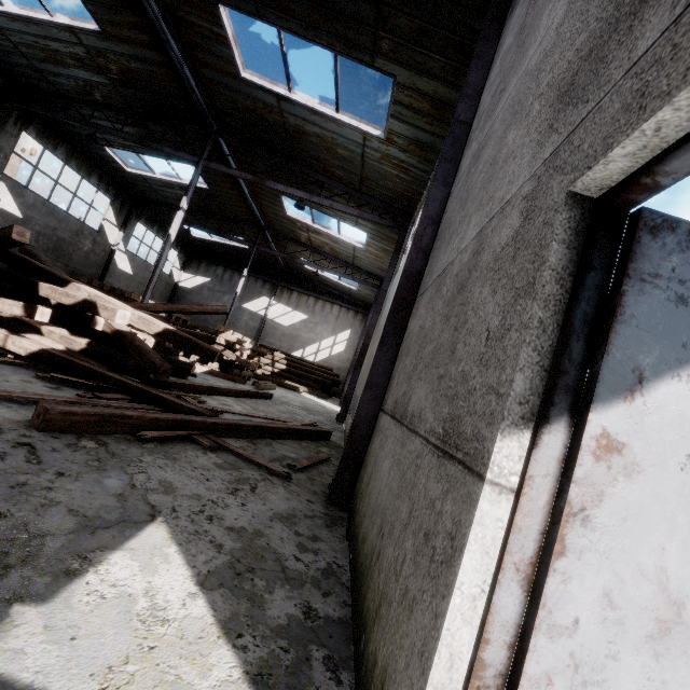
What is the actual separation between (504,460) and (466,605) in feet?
1.45

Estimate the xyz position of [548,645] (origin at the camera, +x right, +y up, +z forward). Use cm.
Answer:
(57, -84, 96)

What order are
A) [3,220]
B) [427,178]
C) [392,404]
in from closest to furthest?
1. [392,404]
2. [427,178]
3. [3,220]

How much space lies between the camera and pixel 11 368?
495 centimetres

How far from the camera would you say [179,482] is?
3.14m

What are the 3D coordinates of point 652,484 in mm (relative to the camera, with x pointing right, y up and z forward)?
(900, -408, 1009)

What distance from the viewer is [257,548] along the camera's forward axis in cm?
251

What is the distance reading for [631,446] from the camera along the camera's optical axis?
1.02m

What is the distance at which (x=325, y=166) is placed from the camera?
12.1m

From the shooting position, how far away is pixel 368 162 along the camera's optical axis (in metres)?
10.9

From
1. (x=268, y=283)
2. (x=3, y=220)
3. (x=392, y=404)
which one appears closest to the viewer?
(x=392, y=404)

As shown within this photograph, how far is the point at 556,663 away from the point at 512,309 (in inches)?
42.1

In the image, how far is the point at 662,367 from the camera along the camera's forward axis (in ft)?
3.43

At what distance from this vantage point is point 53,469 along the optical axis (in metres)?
2.63

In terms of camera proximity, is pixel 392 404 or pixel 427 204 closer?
pixel 392 404

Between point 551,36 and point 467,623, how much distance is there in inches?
117

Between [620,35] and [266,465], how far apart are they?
446cm

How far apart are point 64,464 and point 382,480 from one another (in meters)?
2.54

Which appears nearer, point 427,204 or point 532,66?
point 532,66

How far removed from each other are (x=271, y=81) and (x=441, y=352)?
1089 centimetres

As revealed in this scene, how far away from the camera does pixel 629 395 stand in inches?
40.8

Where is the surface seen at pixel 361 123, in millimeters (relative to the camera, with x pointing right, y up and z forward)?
(462, 6126, 9539)

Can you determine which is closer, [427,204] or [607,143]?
[607,143]
